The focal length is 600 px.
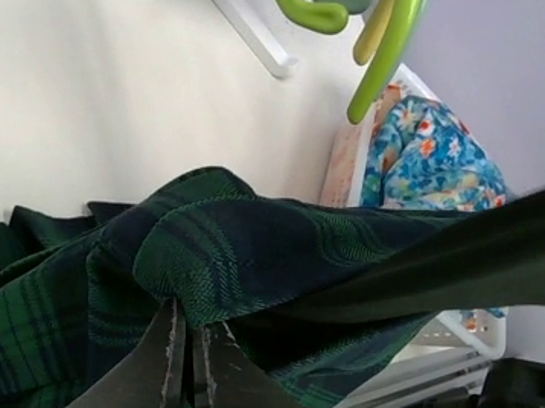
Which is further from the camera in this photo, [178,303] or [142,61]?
[142,61]

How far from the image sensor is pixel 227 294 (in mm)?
137

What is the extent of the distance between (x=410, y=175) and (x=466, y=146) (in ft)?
0.34

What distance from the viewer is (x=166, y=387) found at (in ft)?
0.29

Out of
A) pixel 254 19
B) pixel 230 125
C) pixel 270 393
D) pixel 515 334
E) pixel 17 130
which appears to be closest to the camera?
pixel 270 393

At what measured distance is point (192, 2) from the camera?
743mm

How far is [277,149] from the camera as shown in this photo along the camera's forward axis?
28.87 inches

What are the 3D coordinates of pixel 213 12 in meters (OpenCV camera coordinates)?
(-0.076, -0.242, 0.764)

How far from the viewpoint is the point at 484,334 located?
2.255ft

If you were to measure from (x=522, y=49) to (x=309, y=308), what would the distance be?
0.93m

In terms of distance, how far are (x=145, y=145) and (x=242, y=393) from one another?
517 mm

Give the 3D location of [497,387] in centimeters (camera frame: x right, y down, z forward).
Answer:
(23.1, 19.1, 63.2)

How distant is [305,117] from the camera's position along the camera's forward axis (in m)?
0.81

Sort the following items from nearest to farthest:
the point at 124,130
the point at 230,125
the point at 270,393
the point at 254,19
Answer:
the point at 270,393
the point at 124,130
the point at 230,125
the point at 254,19

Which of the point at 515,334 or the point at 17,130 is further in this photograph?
the point at 515,334

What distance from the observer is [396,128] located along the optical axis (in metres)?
0.68

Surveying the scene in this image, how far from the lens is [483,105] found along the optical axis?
1002 mm

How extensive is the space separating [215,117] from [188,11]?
150 mm

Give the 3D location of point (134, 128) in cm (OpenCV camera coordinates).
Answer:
(-13.7, -7.5, 58.2)

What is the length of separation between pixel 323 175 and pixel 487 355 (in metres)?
0.29

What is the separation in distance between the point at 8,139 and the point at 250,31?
394 millimetres

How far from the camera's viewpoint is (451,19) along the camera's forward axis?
41.02 inches

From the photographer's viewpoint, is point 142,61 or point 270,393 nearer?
point 270,393
